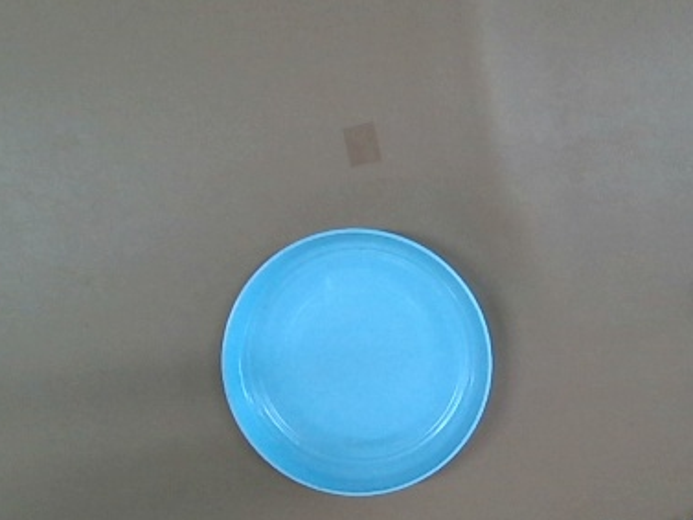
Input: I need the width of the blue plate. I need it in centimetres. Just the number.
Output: 19.8
